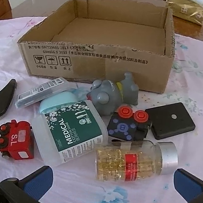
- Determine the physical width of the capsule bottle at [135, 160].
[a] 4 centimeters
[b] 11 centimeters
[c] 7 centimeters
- a
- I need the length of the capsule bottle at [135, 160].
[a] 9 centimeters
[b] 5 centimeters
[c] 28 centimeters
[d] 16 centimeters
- a
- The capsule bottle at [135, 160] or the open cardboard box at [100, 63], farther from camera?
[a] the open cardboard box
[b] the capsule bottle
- a
